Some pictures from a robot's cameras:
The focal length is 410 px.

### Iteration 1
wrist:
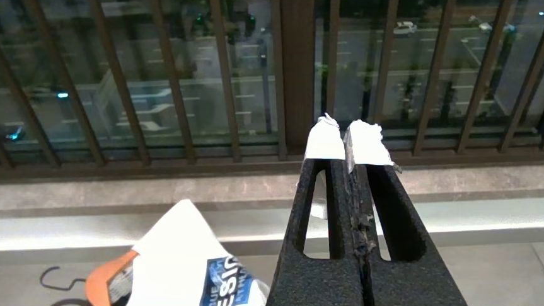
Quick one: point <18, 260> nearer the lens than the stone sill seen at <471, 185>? no
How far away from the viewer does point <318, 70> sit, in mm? 988 millimeters
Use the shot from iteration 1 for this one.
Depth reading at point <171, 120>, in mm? 1114 millimeters

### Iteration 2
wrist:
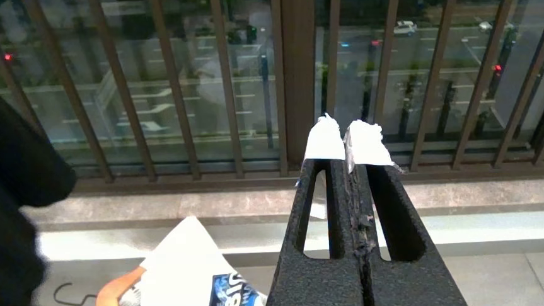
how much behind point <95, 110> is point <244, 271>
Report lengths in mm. 234 millimeters
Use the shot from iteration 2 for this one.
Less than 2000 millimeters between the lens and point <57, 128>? yes
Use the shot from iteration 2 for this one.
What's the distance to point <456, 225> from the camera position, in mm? 1212 millimeters
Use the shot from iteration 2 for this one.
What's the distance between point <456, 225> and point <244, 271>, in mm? 682 millimeters
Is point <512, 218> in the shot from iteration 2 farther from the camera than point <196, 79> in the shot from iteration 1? yes
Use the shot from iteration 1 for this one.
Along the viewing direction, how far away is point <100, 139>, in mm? 1162 millimeters
